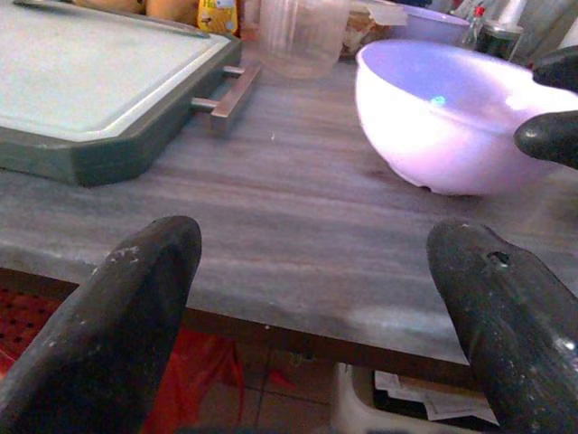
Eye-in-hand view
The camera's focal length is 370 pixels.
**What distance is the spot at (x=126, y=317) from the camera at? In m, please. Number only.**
0.06

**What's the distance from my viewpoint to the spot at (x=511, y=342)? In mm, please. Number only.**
65

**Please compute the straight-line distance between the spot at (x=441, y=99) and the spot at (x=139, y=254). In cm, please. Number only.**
27

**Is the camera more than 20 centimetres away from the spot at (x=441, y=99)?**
yep

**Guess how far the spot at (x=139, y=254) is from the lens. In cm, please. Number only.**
7

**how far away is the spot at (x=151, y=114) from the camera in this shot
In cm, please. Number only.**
20

